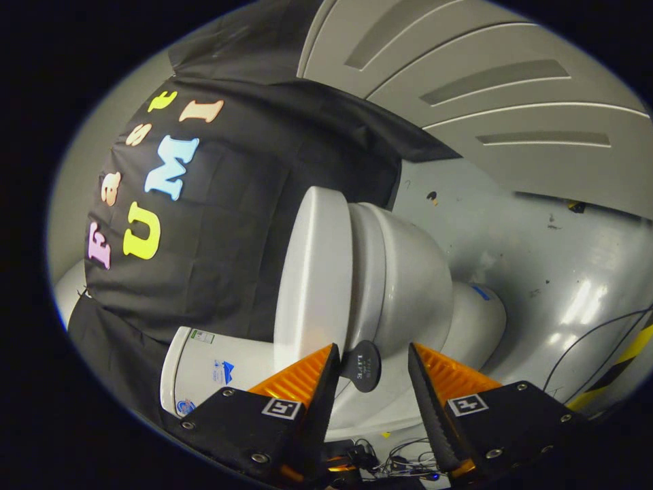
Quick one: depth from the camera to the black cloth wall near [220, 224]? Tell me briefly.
Approximately 974 millimeters.
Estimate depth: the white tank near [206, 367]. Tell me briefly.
The white tank near [206, 367] sits about 353 millimeters away.
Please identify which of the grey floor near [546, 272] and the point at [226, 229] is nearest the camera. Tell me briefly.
The grey floor near [546, 272] is nearer.
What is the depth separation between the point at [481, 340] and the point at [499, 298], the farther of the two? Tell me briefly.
85 millimeters, approximately.
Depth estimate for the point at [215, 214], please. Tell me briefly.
The depth is 966 millimeters.
